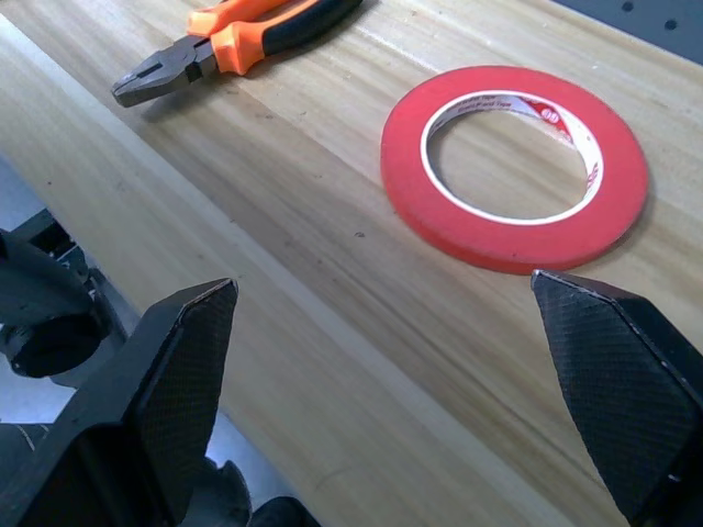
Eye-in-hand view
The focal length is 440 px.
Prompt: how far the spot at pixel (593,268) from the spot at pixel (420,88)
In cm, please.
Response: About 12 cm

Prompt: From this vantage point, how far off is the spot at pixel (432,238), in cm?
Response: About 18 cm

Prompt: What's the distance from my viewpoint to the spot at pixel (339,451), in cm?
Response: About 14 cm

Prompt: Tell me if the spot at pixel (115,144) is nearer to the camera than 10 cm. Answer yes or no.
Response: No

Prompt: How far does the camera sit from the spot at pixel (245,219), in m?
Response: About 0.19 m

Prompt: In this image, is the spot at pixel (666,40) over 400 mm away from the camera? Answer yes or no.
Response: No

